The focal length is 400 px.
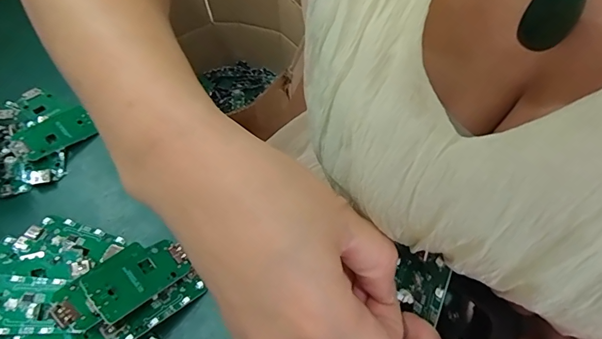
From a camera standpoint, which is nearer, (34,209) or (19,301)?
(19,301)

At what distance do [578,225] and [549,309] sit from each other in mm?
42

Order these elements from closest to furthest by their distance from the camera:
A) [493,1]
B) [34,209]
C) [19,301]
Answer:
[493,1]
[19,301]
[34,209]

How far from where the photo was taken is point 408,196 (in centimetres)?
13.4

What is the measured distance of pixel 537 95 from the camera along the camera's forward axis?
0.132 metres

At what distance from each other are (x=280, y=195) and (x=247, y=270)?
2.7cm

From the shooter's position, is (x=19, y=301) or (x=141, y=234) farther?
(x=141, y=234)

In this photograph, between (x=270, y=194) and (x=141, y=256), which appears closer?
(x=270, y=194)

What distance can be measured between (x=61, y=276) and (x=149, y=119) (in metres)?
0.156

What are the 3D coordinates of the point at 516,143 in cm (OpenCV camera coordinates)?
(5.9, -0.7, 10.7)

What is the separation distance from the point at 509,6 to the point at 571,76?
0.029 m

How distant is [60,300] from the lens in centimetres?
22.7

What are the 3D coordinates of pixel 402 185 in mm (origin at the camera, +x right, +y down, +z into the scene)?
(34, 5, 135)

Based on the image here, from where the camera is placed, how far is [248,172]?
141 mm

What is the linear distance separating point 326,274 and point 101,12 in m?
0.142

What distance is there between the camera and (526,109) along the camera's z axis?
0.134 meters

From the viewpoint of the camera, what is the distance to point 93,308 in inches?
8.94

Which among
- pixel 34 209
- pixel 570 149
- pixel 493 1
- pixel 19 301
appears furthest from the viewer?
pixel 34 209

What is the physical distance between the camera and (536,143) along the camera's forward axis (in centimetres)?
10.4

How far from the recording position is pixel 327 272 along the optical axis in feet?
0.448

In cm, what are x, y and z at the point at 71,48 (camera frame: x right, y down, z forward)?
(-9.9, -5.2, 17.3)

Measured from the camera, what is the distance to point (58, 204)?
12.04 inches
